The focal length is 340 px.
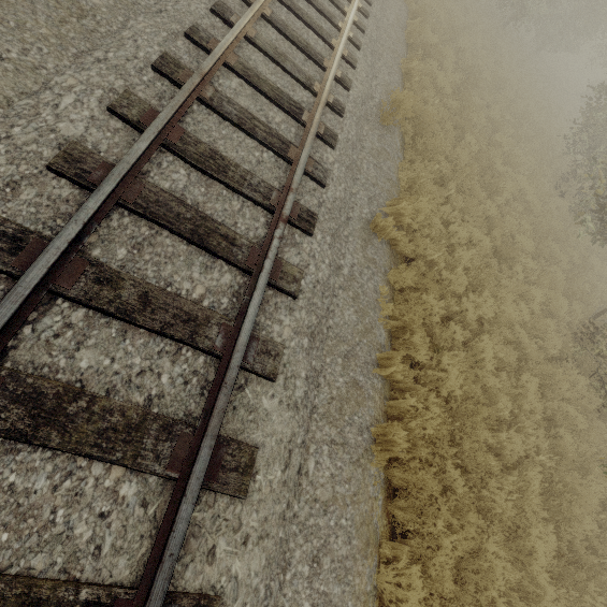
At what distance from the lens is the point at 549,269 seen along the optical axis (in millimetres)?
9944

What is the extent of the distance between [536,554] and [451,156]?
8.74 metres

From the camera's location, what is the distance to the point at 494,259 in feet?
27.1

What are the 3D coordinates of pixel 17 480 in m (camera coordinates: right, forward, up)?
(-1.73, 2.16, -1.08)

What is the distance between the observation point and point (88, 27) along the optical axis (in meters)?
4.05

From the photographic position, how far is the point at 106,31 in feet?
13.7

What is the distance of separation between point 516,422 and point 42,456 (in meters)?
6.91

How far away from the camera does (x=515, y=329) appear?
24.7 ft

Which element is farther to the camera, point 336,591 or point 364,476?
point 364,476

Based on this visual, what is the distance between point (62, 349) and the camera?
255 centimetres

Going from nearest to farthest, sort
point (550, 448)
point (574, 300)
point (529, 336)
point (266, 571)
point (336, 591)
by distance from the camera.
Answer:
point (266, 571) < point (336, 591) < point (550, 448) < point (529, 336) < point (574, 300)

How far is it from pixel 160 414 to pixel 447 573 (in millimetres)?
3574

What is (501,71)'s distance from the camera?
16.9 metres

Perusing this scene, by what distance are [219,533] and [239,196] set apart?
130 inches

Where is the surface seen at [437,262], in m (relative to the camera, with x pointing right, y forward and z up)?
(2.69, 6.76, 0.81)

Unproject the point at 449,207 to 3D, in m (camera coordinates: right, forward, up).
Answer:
(3.37, 7.76, 2.19)

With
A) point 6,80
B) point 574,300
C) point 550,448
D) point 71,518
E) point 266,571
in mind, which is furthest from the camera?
point 574,300

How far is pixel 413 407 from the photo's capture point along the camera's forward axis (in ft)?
15.1

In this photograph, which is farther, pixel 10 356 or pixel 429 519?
pixel 429 519

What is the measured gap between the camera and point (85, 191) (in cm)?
310

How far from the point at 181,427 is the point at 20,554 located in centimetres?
106

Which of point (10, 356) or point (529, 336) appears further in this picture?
point (529, 336)

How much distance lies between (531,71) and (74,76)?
29210mm
